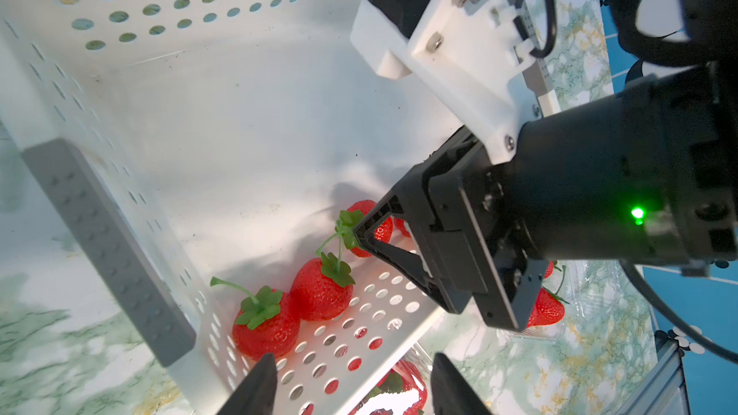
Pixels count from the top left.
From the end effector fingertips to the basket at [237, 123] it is 16 centimeters.
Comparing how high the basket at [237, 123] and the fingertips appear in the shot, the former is higher.
